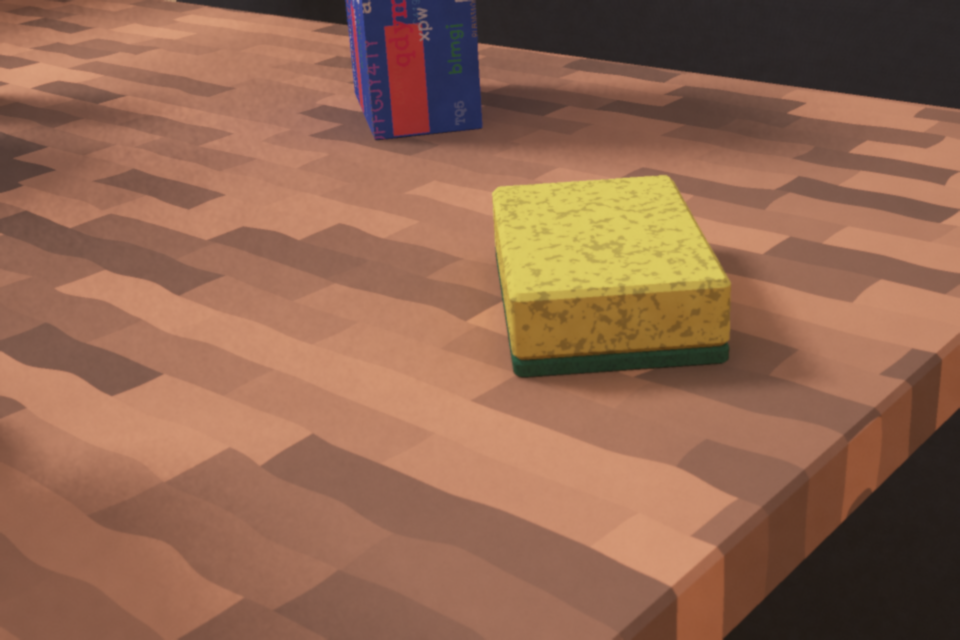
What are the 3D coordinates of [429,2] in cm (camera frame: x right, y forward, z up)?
(-2.5, 64.1, 15.4)

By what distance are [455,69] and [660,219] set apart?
231 millimetres

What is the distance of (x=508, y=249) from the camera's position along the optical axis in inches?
17.33

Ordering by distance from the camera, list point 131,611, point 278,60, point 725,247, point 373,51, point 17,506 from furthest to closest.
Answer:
point 278,60 > point 373,51 > point 725,247 > point 17,506 > point 131,611

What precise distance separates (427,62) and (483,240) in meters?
0.16

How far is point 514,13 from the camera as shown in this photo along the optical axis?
42.01 inches

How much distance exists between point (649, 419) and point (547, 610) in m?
0.10

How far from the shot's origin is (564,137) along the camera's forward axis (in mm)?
651

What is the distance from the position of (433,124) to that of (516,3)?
1.409ft

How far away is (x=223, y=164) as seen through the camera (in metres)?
0.64

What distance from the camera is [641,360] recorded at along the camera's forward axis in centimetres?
41.6

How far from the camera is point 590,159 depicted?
2.023 feet

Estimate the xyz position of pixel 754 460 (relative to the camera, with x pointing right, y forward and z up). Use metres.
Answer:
(0.076, 0.364, -0.039)

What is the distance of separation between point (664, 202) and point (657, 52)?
0.55 meters

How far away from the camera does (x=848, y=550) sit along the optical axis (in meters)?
1.04

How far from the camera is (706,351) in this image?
41.6cm

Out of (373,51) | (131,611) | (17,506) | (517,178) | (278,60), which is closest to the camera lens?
(131,611)

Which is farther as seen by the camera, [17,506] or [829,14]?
[829,14]

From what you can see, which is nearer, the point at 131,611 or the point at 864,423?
the point at 131,611

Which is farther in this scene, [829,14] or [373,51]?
[829,14]

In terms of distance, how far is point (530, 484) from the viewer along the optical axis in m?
0.36

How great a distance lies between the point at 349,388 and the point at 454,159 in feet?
0.77

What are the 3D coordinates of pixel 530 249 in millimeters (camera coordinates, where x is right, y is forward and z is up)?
(17, 439, 24)
